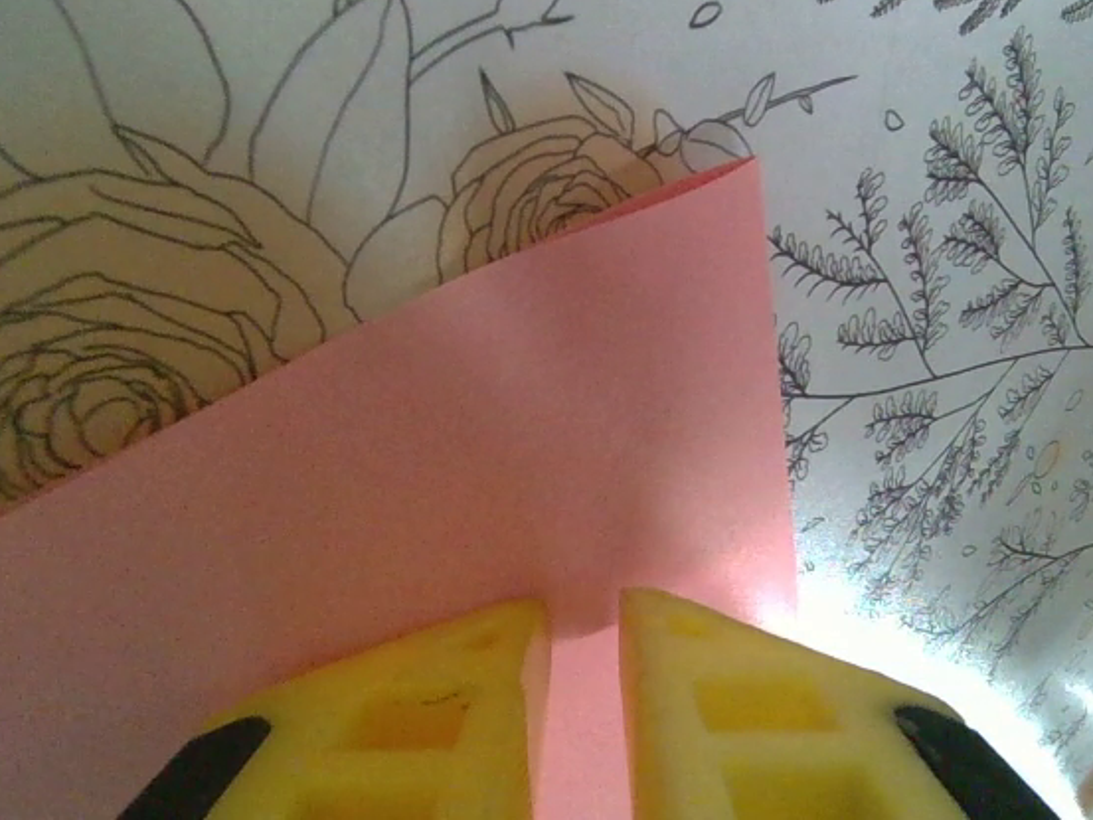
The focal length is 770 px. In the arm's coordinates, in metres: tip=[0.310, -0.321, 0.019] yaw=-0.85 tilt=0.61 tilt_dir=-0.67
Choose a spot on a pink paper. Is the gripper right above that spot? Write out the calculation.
Pink paper: pixel (556, 429)
Going straight down, the gripper lands at: (580, 627)
Error right in the picture ≈ -0.004 m
Error up in the picture ≈ 0.029 m
Picture right, in the arm's axes = (cos(yaw), sin(yaw)) = (cos(-0.85), sin(-0.85)) = (0.660, -0.751)
Picture up, in the arm's axes = (-sin(yaw), cos(yaw)) = (0.751, 0.660)
Move = error right × picture right + error up × picture up = -0.004 × (0.660, -0.751) + 0.029 × (0.751, 0.660) = (0.019, 0.022) m
Target = tip + move = (0.310, -0.321) + (0.019, 0.022) = (0.329, -0.299) m
Distance to move = √(0.019² + 0.022²) = 0.029 m
Lined up (within 0.02 m)? 0.029 ≥ 0.02, so no
